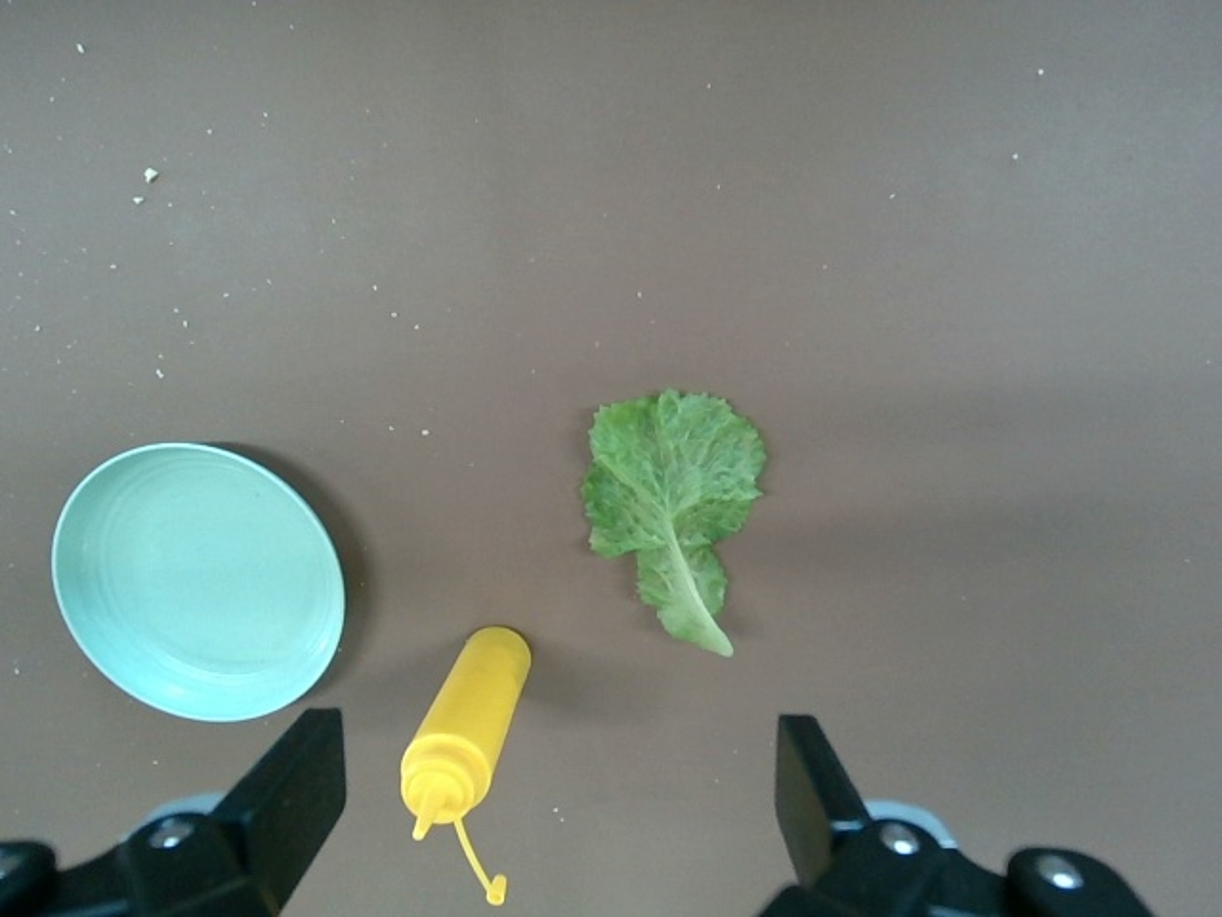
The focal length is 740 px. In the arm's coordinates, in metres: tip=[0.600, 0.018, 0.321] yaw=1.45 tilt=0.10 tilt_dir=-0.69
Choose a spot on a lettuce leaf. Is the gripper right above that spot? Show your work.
Lettuce leaf: at (669, 488)
Spot straight below the gripper: (620, 461)
Gap right in the picture: about 0.030 m
Gap up in the picture: about -0.017 m
Picture right, in the arm's axes = (cos(yaw), sin(yaw)) = (cos(1.45), sin(1.45)) = (0.121, 0.993)
Picture up, in the arm's axes = (-sin(yaw), cos(yaw)) = (-0.993, 0.121)
Move = gap right * picture right + gap up * picture up = 0.030 * (0.121, 0.993) + (-0.017) * (-0.993, 0.121) = (0.021, 0.028) m
New position = tip + move = (0.600, 0.018) + (0.021, 0.028) = (0.621, 0.046) m
Distance to move = sqrt(0.021^2 + 0.028^2) = 0.035 m
Lined up (within 0.02 m)? 0.035 >= 0.02, so no
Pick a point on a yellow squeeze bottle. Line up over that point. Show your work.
Yellow squeeze bottle: at (451, 755)
Spot straight below the gripper: (620, 461)
Gap right in the picture: about -0.081 m
Gap up in the picture: about -0.127 m
Picture right, in the arm's axes = (cos(yaw), sin(yaw)) = (cos(1.45), sin(1.45)) = (0.121, 0.993)
Picture up, in the arm's axes = (-sin(yaw), cos(yaw)) = (-0.993, 0.121)
Move = gap right * picture right + gap up * picture up = -0.081 * (0.121, 0.993) + (-0.127) * (-0.993, 0.121) = (0.116, -0.096) m
New position = tip + move = (0.600, 0.018) + (0.116, -0.096) = (0.716, -0.078) m
Distance to move = sqrt(0.116^2 + (-0.096)^2) = 0.151 m
Lined up to begin with (within 0.02 m)? 0.151 >= 0.02, so no
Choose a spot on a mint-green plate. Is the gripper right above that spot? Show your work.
Mint-green plate: at (197, 574)
Spot straight below the gripper: (620, 461)
Gap right in the picture: about -0.294 m
Gap up in the picture: about -0.084 m
Picture right, in the arm's axes = (cos(yaw), sin(yaw)) = (cos(1.45), sin(1.45)) = (0.121, 0.993)
Picture up, in the arm's axes = (-sin(yaw), cos(yaw)) = (-0.993, 0.121)
Move = gap right * picture right + gap up * picture up = -0.294 * (0.121, 0.993) + (-0.084) * (-0.993, 0.121) = (0.048, -0.302) m
New position = tip + move = (0.600, 0.018) + (0.048, -0.302) = (0.648, -0.284) m
Distance to move = sqrt(0.048^2 + (-0.302)^2) = 0.306 m
Lined up (within 0.02 m)? 0.306 >= 0.02, so no
